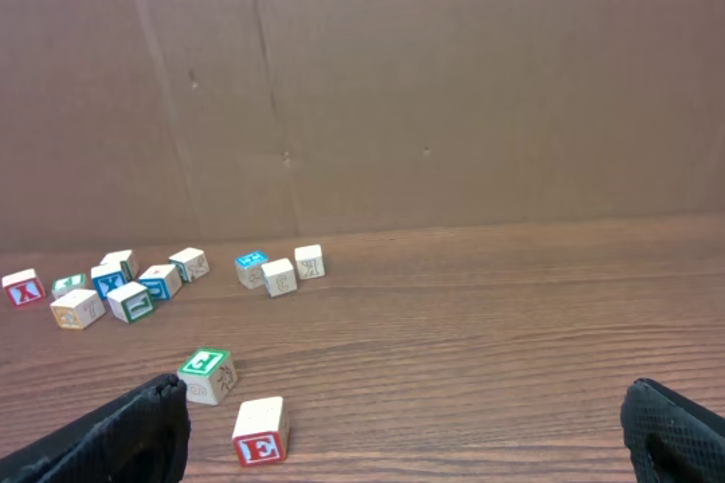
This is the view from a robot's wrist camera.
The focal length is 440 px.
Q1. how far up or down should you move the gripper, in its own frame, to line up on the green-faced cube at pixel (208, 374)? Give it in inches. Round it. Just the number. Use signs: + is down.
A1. 6

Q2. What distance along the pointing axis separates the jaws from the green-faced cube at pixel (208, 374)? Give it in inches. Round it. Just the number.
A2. 7

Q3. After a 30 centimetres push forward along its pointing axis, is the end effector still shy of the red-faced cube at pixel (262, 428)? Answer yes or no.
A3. no

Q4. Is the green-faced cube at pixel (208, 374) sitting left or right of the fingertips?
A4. left

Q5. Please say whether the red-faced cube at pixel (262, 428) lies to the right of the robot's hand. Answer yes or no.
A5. no

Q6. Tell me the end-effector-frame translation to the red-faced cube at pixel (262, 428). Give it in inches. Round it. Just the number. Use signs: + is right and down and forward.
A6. -4, 6, 5

